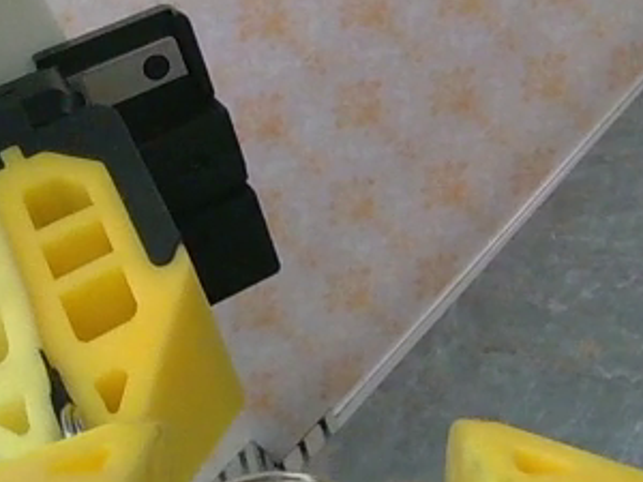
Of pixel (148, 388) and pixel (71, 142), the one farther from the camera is pixel (71, 142).
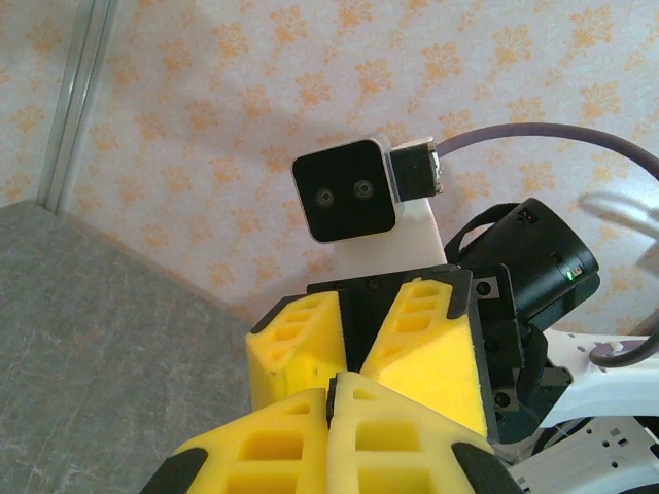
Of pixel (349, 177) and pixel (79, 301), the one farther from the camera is pixel (79, 301).
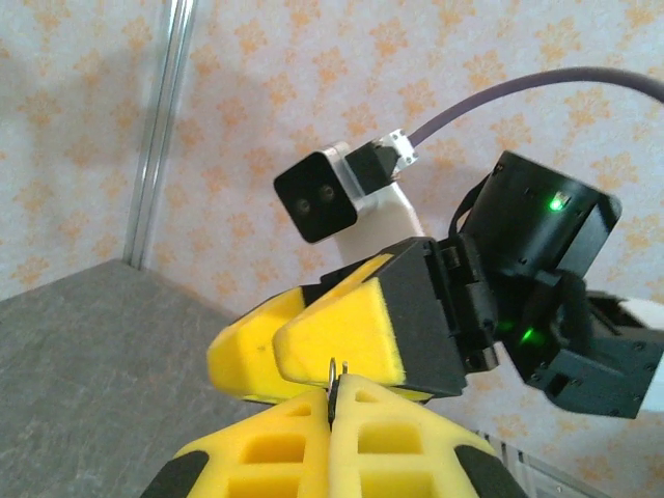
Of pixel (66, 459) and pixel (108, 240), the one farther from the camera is pixel (108, 240).
